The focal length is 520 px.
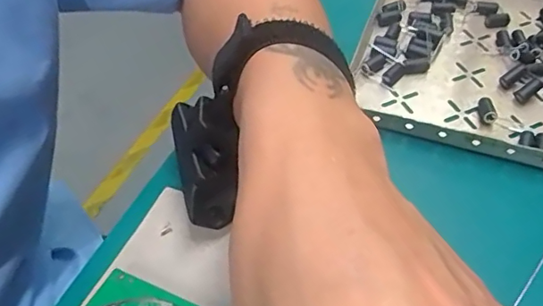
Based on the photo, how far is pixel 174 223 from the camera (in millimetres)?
268

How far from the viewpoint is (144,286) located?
234 mm

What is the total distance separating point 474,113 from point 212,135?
0.169 meters

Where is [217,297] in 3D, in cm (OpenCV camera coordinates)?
(-2.4, 6.8, 24.5)

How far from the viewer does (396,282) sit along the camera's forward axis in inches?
5.63

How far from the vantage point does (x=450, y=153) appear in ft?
0.982

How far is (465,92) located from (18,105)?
26.4 centimetres

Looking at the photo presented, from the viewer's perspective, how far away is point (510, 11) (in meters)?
0.382

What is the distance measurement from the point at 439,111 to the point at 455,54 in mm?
58

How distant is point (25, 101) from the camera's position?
0.979ft

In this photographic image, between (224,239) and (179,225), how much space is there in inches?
0.99

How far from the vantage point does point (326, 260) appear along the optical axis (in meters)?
0.147

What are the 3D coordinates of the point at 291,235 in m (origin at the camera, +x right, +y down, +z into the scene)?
(0.007, 0.025, 0.156)

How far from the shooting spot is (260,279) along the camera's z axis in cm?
15.8

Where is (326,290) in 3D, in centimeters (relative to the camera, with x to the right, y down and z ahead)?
(1.6, 3.8, 14.2)

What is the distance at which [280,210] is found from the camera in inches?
6.43
